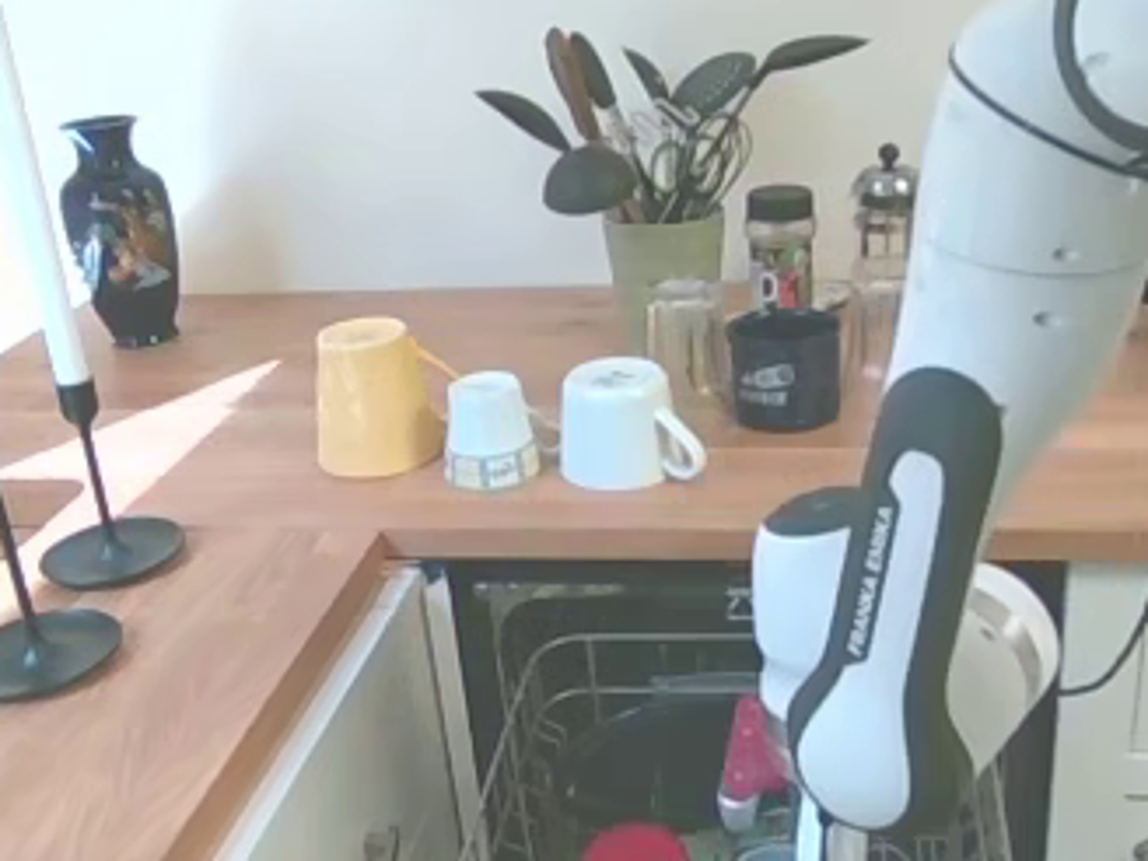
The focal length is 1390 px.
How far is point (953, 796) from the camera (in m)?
0.688
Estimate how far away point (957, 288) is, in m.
0.641
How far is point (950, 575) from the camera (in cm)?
65.1
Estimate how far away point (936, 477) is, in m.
0.644
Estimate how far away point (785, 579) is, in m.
0.791
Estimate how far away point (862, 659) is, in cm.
68.9
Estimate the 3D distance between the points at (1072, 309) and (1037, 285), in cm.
2.1
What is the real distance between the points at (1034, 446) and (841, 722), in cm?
17.2
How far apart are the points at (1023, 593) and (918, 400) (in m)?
0.190
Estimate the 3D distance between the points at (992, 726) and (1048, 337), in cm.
20.7
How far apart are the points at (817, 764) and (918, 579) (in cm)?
12.5
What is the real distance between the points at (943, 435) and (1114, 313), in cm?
9.8
